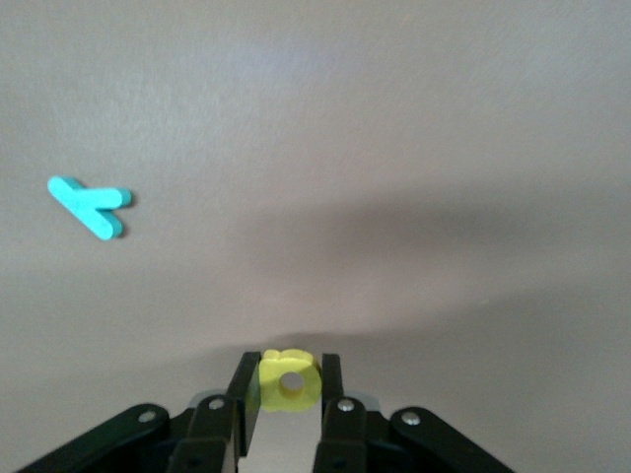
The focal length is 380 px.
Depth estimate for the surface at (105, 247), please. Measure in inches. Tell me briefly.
The camera is separated from the surface at (105, 247) by 7.0 inches.
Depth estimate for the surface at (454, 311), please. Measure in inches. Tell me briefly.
The camera is separated from the surface at (454, 311) by 7.1 inches.
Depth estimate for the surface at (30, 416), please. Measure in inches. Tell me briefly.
The camera is separated from the surface at (30, 416) by 7.6 inches.
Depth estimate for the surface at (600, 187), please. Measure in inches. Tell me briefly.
The camera is separated from the surface at (600, 187) by 6.6 inches.
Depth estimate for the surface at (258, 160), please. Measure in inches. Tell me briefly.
The camera is separated from the surface at (258, 160) by 6.7 inches.
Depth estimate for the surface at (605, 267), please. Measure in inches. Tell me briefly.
The camera is separated from the surface at (605, 267) by 6.9 inches.
